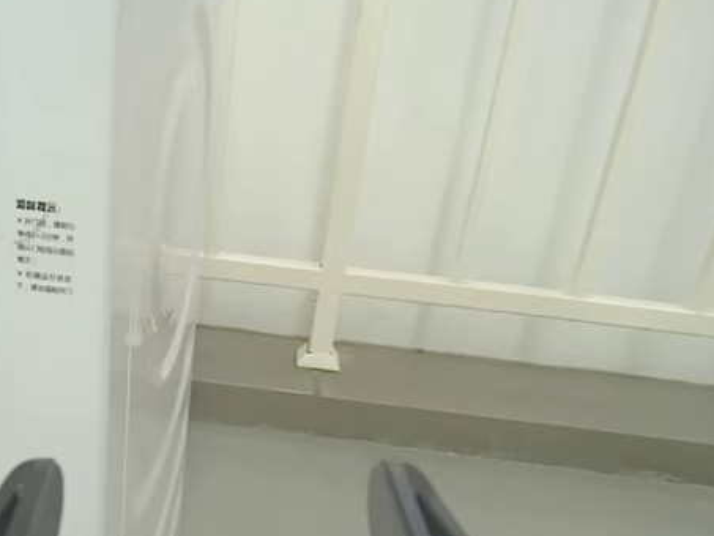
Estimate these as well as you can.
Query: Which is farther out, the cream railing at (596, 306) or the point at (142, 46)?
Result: The cream railing at (596, 306)
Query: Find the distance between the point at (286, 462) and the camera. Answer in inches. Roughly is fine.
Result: 46 in
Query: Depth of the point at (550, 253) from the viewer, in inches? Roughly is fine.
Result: 57 in
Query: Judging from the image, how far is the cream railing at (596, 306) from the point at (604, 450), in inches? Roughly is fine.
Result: 9 in
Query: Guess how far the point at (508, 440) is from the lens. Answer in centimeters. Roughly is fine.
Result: 128 cm
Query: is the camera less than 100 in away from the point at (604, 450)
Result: Yep
